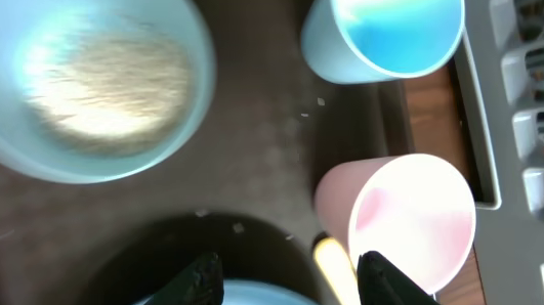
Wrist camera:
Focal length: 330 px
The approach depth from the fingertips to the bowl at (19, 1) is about 12 cm.
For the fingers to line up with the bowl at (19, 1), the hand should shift 14 cm to the left.
